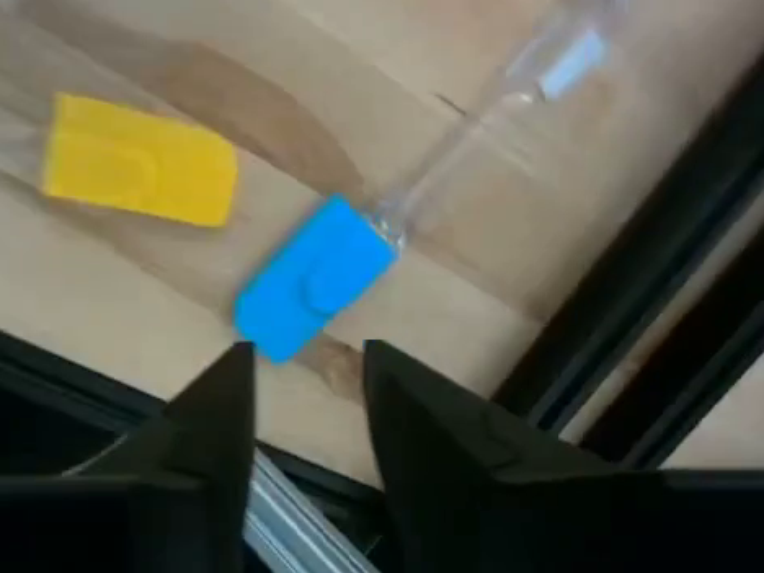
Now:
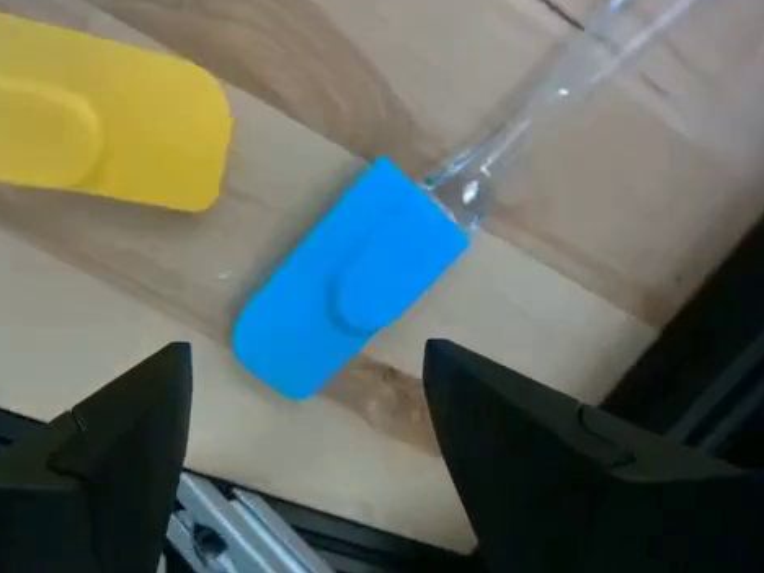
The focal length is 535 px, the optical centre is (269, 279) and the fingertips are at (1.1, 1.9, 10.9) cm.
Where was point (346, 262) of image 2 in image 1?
[313, 266]
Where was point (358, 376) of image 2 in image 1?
[321, 350]
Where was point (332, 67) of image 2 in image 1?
[303, 137]
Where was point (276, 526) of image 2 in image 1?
[277, 476]
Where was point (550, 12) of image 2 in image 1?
[446, 105]
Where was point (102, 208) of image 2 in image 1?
[151, 224]
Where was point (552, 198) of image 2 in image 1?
[455, 228]
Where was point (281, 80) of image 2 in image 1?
[270, 144]
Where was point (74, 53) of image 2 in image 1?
[145, 127]
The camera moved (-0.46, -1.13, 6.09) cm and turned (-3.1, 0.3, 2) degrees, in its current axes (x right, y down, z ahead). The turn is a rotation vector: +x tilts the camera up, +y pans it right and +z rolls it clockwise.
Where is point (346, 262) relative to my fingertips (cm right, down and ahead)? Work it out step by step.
Same point in image 1: (313, 266)
Lens distortion: small
Without the rotation = (313, 266) rotated by (3.1, -0.3, -2) degrees = (309, 236)
Shift in x = 309 − 346 = -37 px
Pixels from centre = 309 − 269 = 40 px
Depth = (focal length × move right − pixels from centre × move ahead) ÷ shift = (535 × (-0.46) − 40 × 6.09) ÷ (-37) = (-246.1 − 243.6) ÷ (-37) = -489.7 ÷ (-37) = 13.2 cm
Right of the camera = (x − centre x) × depth ÷ focal length = (346 − 269) × 13.2 ÷ 535 = 1.9 cm
Down from the camera = (y − centre y) × depth ÷ focal length = (262 − 279) × 13.2 ÷ 535 = -0.4 cm
Offset = (right, down, depth) − fingertips = (1.9, -0.4, 13.2) − (1.1, 1.9, 10.9) = (0.8, -2.3, 2.3) cm
Between the fingers? no
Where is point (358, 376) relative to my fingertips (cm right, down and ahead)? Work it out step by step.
Same point in image 1: (321, 350)
Lens distortion: small
Without the rotation = (321, 350) rotated by (3.1, -0.3, -2) degrees = (320, 319)
Shift in y = 319 − 376 = -57 px
Pixels from centre = 319 − 279 = 40 px
Depth = (focal length × move down − pixels from centre × move ahead) ÷ shift = (535 × (-1.13) − 40 × 6.09) ÷ (-57) = (-604.55 − 243.6) ÷ (-57) = -848.15 ÷ (-57) = 14.9 cm
Right of the camera = (x − centre x) × depth ÷ focal length = (358 − 269) × 14.9 ÷ 535 = 2.5 cm
Down from the camera = (y − centre y) × depth ÷ focal length = (376 − 279) × 14.9 ÷ 535 = 2.7 cm
Offset = (right, down, depth) − fingertips = (2.5, 2.7, 14.9) − (1.1, 1.9, 10.9) = (1.4, 0.8, 4.0) cm
Between the fingers? no
